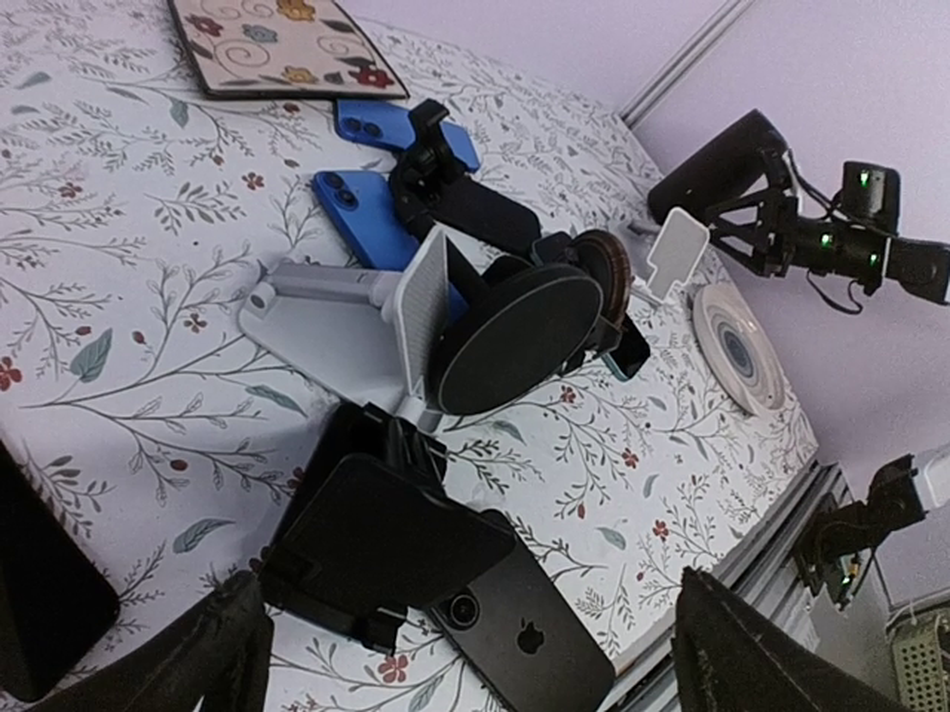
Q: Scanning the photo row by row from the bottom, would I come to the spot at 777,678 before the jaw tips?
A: yes
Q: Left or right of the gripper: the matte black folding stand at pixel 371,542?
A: left
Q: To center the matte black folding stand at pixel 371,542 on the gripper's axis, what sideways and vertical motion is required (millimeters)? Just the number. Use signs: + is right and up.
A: -36, -50
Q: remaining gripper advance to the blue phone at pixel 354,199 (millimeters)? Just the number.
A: 287
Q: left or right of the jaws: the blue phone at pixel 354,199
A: left
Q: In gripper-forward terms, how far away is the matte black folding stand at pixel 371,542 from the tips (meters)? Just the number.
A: 0.063
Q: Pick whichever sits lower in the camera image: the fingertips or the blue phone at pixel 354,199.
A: the fingertips
